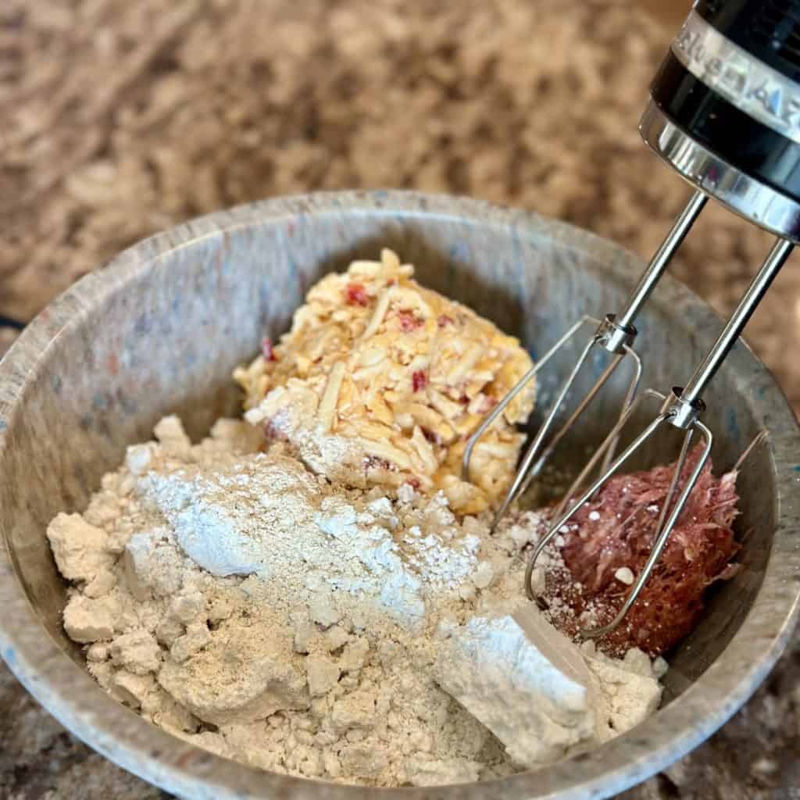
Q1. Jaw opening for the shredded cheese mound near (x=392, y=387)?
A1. Probably around 10.8 cm.

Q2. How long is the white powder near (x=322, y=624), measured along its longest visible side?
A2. 21.0 cm.

